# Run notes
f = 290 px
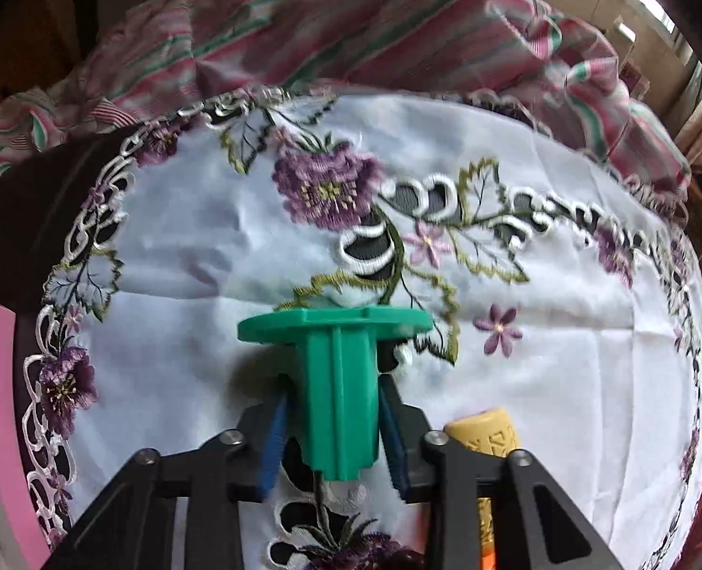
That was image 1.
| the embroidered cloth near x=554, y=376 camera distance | 13.0 cm. |
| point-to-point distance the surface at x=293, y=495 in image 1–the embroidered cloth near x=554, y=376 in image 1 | 14.8 cm. |
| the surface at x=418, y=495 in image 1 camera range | 6.1 cm. |
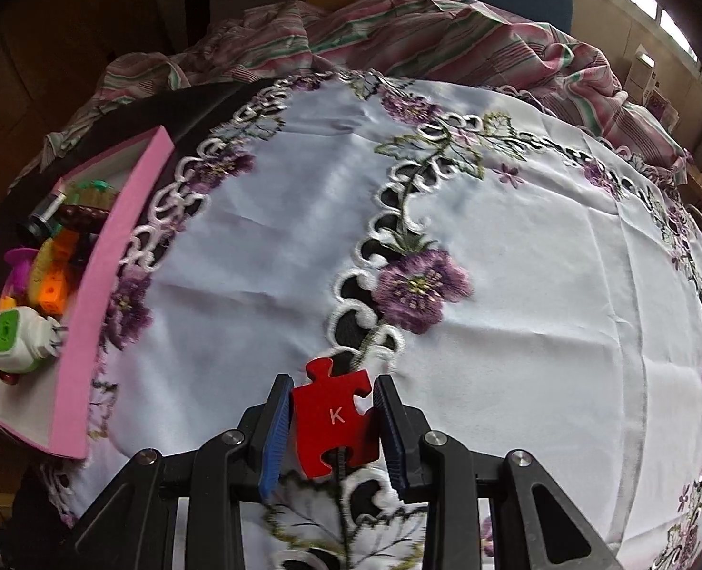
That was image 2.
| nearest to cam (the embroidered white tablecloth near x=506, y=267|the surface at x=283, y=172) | The embroidered white tablecloth near x=506, y=267. |
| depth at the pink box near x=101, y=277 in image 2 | 14.7 cm. |
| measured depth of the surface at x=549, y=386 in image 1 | 12.7 cm. |
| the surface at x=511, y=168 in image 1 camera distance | 17.9 cm. |
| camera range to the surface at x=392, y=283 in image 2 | 16.6 cm. |
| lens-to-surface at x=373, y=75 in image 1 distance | 26.5 cm. |
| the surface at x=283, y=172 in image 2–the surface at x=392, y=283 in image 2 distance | 12.4 cm. |
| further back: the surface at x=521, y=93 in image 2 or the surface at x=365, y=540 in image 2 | The surface at x=521, y=93 in image 2. |
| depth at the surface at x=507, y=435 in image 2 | 12.2 cm. |
